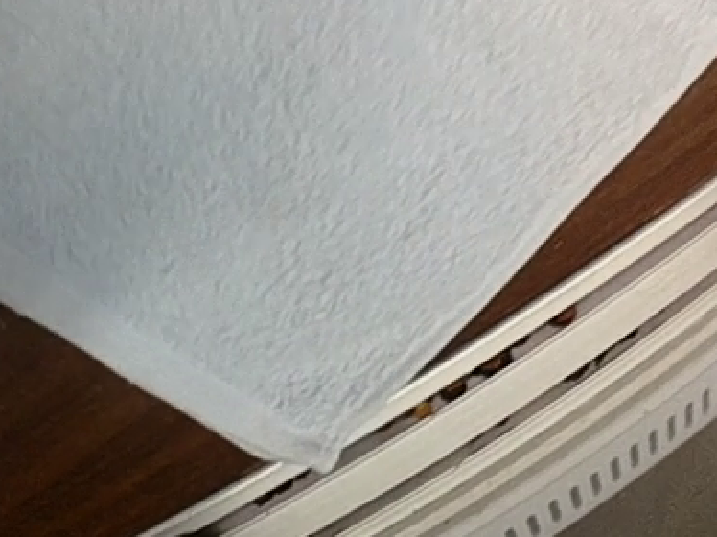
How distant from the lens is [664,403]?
256 mm

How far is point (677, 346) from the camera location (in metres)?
0.24

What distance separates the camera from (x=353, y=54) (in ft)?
0.49

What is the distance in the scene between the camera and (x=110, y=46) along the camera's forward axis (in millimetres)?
130

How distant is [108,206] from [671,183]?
181mm

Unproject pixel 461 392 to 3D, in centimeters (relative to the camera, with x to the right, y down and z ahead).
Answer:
(3.5, 4.2, 21.6)

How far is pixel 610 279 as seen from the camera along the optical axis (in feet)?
0.71

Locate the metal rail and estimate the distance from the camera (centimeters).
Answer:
[551, 455], 24.3 centimeters

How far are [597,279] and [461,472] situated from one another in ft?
0.28

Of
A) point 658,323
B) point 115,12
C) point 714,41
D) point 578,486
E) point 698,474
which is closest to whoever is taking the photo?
point 115,12

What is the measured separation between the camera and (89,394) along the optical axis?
0.550 ft

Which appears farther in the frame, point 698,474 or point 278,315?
point 698,474

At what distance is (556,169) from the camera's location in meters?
0.19

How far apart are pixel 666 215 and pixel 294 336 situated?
0.14 meters

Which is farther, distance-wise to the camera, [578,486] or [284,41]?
[578,486]

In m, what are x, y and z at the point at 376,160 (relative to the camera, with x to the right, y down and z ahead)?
(0.005, -0.028, 0.165)

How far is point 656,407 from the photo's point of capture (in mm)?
255

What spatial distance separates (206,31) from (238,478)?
0.447 ft
